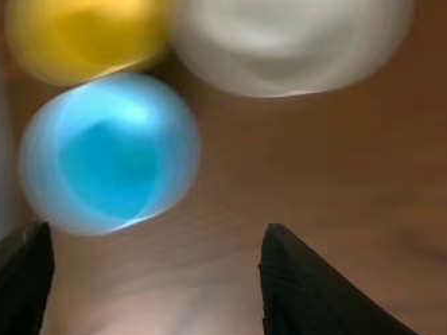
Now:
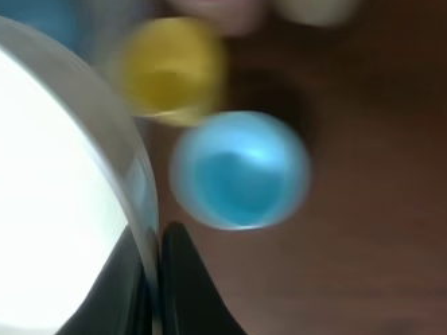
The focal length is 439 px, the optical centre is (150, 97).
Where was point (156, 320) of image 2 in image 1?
on the gripper
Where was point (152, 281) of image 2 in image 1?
on the gripper
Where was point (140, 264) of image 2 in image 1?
on the gripper
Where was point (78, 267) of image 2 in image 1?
out of view
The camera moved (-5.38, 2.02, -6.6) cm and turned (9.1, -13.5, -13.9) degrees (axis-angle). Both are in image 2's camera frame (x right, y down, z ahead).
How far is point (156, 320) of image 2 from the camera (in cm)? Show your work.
Same point in image 1: it moves with the camera, so can't triangulate
Estimated depth ≈ 7.4 cm
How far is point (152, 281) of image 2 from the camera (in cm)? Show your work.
Same point in image 1: it moves with the camera, so can't triangulate
Estimated depth ≈ 7.6 cm
